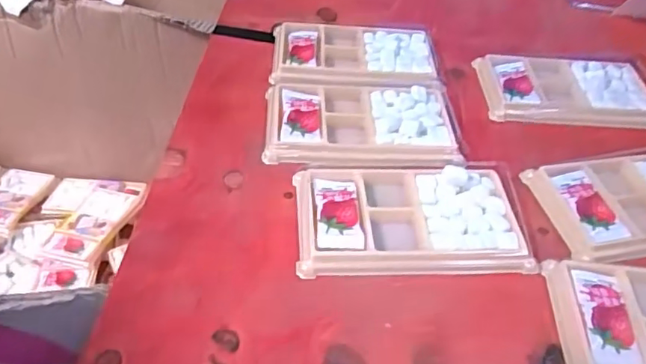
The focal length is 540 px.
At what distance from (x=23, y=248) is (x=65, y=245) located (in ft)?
0.26

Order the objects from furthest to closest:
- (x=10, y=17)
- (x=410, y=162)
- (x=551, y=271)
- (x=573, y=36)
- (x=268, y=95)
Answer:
(x=10, y=17), (x=573, y=36), (x=268, y=95), (x=410, y=162), (x=551, y=271)

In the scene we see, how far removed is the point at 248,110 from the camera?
40.3 cm

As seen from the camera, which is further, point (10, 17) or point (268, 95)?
point (10, 17)

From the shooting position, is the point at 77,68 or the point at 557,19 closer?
the point at 557,19

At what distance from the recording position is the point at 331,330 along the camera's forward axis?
0.28 metres

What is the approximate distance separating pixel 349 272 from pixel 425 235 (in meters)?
0.05

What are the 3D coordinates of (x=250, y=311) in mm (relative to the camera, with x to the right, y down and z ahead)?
(-39, 69, 288)

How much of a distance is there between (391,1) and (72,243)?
1.586 ft

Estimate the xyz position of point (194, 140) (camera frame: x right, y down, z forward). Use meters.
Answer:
(-0.090, -0.029, 0.378)

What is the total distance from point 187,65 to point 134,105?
0.12 m

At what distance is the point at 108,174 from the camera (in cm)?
81.9

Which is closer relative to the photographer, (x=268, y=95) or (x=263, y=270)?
(x=263, y=270)

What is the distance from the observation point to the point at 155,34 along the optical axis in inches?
25.31

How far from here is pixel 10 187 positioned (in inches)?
30.44

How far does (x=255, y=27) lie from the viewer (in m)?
0.49

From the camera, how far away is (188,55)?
25.90 inches

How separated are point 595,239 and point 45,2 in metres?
0.63

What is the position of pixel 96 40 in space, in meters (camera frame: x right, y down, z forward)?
(-0.281, -0.175, 0.671)

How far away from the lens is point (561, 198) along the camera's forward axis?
1.155 ft

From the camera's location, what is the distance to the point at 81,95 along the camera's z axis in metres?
0.74

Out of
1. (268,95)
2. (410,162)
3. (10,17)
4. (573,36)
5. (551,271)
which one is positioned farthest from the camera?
(10,17)

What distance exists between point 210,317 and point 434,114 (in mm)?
221
